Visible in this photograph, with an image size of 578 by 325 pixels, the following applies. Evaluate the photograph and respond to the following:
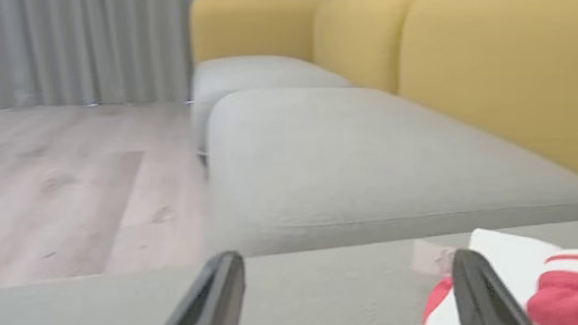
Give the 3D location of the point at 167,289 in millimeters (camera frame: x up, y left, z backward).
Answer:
(-98, 92, -410)

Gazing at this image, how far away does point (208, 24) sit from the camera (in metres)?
2.88

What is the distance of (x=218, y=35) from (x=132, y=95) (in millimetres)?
1010

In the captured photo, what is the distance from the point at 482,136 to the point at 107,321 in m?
0.83

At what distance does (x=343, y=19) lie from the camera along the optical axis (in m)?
2.27

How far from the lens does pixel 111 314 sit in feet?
1.22

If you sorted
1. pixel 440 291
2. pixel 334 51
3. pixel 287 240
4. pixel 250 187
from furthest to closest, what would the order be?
1. pixel 334 51
2. pixel 250 187
3. pixel 287 240
4. pixel 440 291

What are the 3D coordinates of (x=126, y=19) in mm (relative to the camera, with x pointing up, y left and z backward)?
(879, 997, -3528)

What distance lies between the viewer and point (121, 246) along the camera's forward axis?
142.2 cm

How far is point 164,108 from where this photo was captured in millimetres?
3433

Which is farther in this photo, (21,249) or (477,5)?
(21,249)

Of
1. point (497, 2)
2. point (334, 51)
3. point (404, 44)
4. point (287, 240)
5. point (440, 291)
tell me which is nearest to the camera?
point (440, 291)

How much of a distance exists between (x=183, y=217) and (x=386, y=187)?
3.277 ft

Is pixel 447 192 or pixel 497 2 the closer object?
pixel 447 192

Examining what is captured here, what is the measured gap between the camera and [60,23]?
346.9 cm

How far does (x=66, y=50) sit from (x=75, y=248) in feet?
7.91

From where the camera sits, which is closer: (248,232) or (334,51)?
(248,232)

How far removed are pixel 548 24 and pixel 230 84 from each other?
3.701ft

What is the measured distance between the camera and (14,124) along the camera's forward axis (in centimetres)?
298.9

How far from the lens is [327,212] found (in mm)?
670

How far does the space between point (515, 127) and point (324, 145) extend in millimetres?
432

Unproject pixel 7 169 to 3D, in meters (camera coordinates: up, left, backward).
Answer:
(-0.031, 1.076, -2.149)

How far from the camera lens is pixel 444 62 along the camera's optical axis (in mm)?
1390
